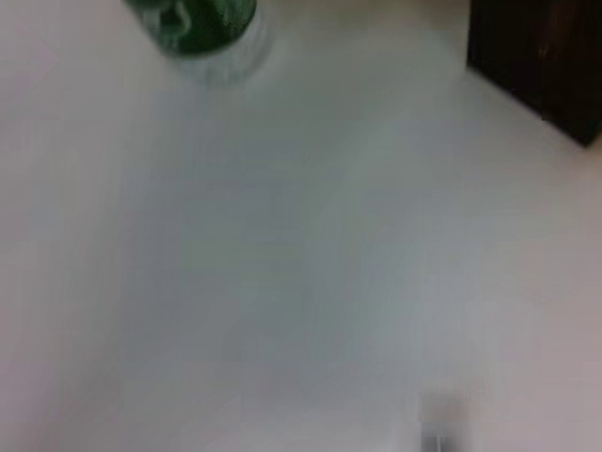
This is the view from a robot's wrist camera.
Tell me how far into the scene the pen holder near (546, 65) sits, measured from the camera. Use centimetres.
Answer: approx. 23.0 cm
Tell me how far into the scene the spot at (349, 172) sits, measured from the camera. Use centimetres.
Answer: approx. 27.7 cm
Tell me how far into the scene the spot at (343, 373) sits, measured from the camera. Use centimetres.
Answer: approx. 24.7 cm
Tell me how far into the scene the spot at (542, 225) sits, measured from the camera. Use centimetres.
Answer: approx. 25.1 cm
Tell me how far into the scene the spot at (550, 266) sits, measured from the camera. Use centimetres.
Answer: approx. 24.4 cm
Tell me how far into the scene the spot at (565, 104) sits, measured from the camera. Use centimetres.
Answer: approx. 24.2 cm
